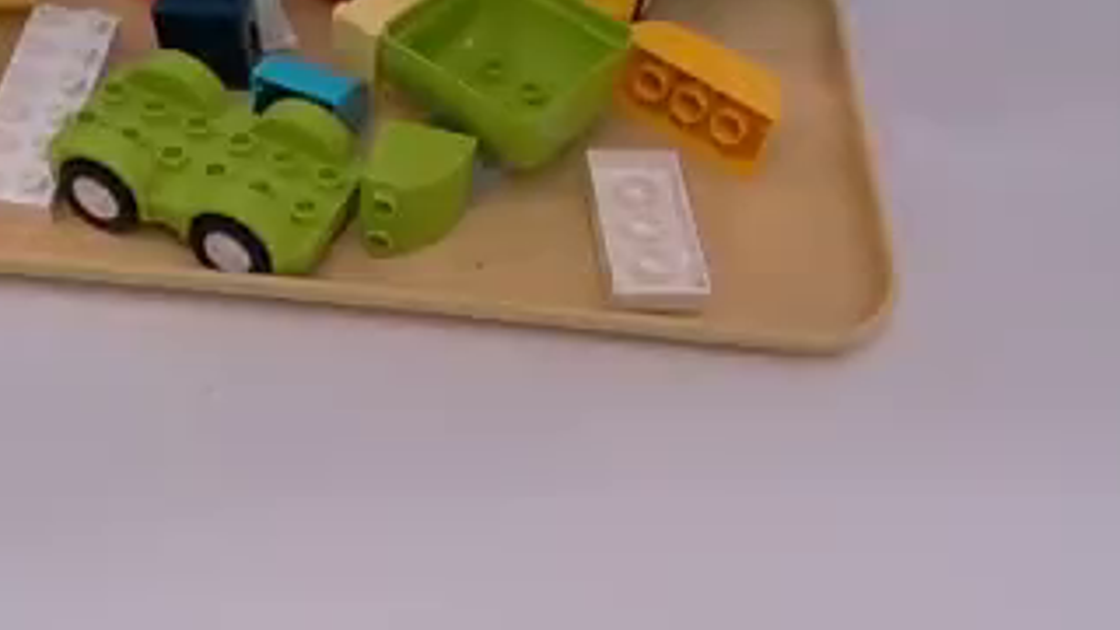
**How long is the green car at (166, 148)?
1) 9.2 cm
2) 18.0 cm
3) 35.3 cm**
1)

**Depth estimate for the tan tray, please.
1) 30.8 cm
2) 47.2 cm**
2)

